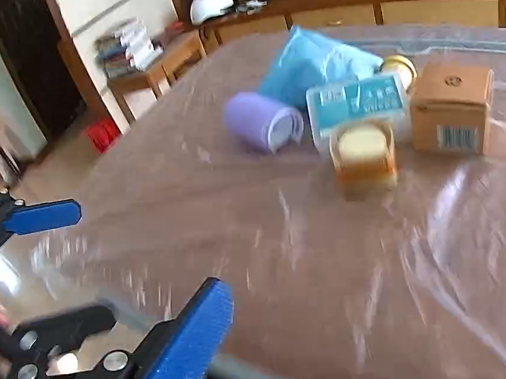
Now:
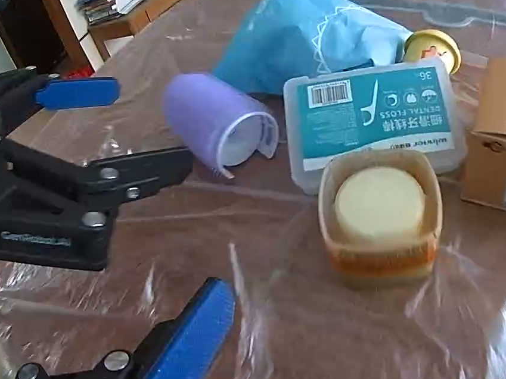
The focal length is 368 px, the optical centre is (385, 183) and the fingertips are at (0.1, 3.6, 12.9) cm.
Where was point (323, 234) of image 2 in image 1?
[333, 159]
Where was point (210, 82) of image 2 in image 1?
[256, 97]
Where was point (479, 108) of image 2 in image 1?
[417, 92]
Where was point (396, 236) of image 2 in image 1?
[370, 154]
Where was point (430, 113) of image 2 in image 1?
[390, 100]
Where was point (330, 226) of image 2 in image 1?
[336, 155]
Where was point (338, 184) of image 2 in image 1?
[339, 135]
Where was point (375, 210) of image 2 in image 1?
[359, 143]
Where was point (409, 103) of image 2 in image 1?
[378, 96]
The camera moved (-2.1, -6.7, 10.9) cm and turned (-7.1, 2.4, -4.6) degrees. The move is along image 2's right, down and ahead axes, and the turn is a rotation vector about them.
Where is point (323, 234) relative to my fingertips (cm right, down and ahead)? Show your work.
In image 1: (333, 159)
Lens distortion: small
Without the rotation = (333, 159) rotated by (7.1, -2.4, 4.6) degrees = (320, 107)
Parallax in y = 107 - 234 = -127 px
Pixels from centre = 107 - 183 = -76 px
Depth = (focal length · move down - pixels from centre · move ahead) / parallax = (368 · (-6.7) - (-76) · 10.9) / (-127) = (-2465.6 - (-828.4)) / (-127) = -1637.2 / (-127) = 12.9 cm
Right of the camera = (x - centre x) · depth / focal length = (323 - 385) · 12.9 / 368 = -2.2 cm
Down from the camera = (y - centre y) · depth / focal length = (234 - 183) · 12.9 / 368 = 1.8 cm
From the fingertips = (right, down, depth) - fingertips = (-2.2, 1.8, 12.9) - (0.1, 3.6, 12.9) = (-2.3, -1.8, 0.0) cm
Between the fingers? maybe
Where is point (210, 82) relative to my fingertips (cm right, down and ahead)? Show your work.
In image 1: (256, 97)
Lens distortion: large, but it has little effect on this depth
Without the rotation = (256, 97) rotated by (7.1, -2.4, 4.6) degrees = (242, 34)
Parallax in y = 34 - 82 = -48 px
Pixels from centre = 34 - 183 = -149 px
Depth = (focal length · move down - pixels from centre · move ahead) / parallax = (368 · (-6.7) - (-149) · 10.9) / (-48) = (-2465.6 - (-1624.1)) / (-48) = -841.5 / (-48) = 17.5 cm
Right of the camera ≈ -9.4 cm
Down from the camera ≈ -5.4 cm
From the fingertips = (right, down, depth) - fingertips = (-9.4, -5.4, 17.5) - (0.1, 3.6, 12.9) = (-9.5, -9.0, 4.6) cm
Between the fingers? no
